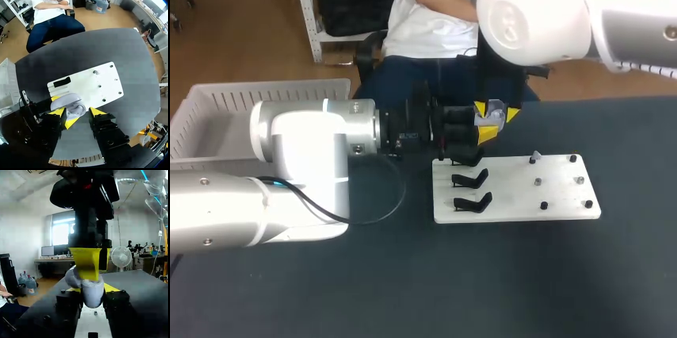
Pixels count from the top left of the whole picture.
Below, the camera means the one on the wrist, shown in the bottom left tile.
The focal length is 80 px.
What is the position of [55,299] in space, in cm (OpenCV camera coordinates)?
(-14.1, 21.0, 32.0)

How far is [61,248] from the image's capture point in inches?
108.39

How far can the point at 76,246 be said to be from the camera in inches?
2.86

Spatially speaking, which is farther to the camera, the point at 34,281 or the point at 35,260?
the point at 35,260

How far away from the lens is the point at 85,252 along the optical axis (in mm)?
71

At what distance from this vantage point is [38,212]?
2560 mm

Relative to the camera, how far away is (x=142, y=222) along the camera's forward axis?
2268mm

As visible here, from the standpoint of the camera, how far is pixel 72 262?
2.345m

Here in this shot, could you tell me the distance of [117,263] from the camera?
113.1 cm

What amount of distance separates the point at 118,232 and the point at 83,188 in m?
2.843

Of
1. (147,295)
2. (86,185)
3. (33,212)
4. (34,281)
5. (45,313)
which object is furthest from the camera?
(33,212)

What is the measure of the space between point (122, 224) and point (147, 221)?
1.097m

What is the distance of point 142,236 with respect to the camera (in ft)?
7.590

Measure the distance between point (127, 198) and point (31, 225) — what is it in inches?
134.82

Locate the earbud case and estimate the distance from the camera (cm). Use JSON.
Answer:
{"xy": [91, 291], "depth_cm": 8.3}

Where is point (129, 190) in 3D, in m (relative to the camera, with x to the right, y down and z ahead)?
(1.236, -1.849, 1.485)

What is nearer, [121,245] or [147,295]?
[147,295]

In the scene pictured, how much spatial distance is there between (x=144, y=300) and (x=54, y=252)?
2876mm
